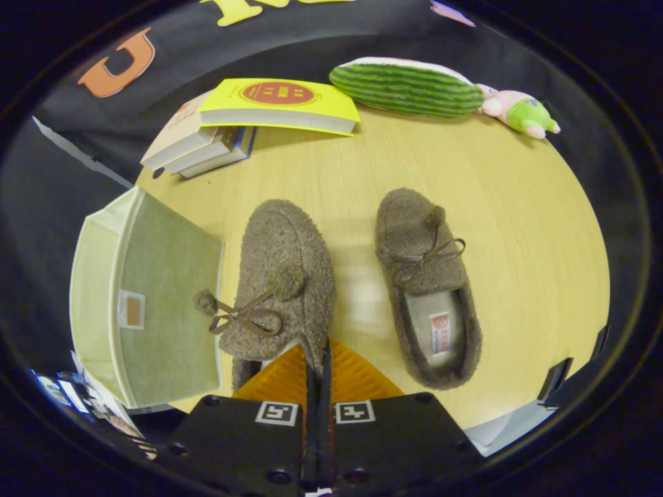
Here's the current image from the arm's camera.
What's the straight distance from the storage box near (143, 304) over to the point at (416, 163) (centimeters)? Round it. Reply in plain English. About 41 cm.
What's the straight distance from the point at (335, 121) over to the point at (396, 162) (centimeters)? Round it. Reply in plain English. About 13 cm.
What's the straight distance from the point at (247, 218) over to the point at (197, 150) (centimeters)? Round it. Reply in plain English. About 18 cm.
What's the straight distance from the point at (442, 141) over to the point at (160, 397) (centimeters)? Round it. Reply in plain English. About 58 cm.
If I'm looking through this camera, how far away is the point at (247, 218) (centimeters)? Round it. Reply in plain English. 34 cm, roughly.
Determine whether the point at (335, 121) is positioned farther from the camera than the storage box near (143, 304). Yes.
